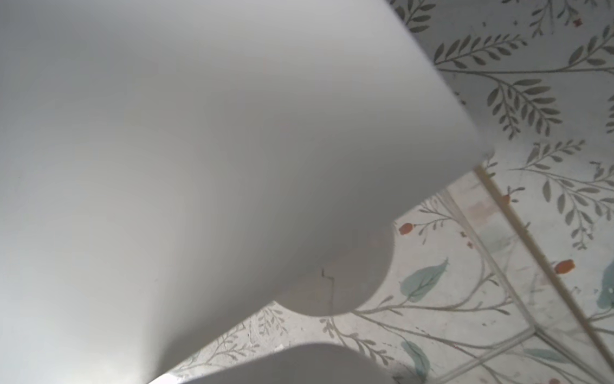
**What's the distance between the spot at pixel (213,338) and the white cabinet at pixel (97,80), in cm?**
around 7.5 centimeters

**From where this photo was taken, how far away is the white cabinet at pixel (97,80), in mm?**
around 99 millimeters

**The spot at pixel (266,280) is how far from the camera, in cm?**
around 9.3 centimeters

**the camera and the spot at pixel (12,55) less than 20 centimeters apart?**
yes

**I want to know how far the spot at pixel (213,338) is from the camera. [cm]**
around 9.5 centimeters

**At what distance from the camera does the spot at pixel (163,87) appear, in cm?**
around 9.6 centimeters

